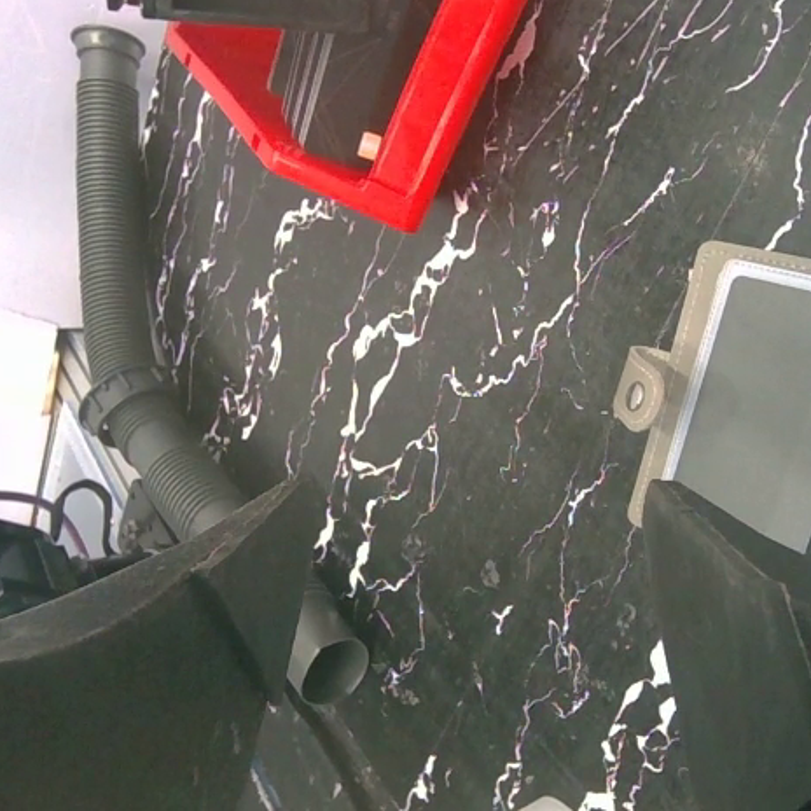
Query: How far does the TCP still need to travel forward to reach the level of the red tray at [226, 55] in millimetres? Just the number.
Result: 280
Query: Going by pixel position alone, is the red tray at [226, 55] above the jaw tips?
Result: yes
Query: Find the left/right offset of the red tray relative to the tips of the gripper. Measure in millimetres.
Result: left by 120
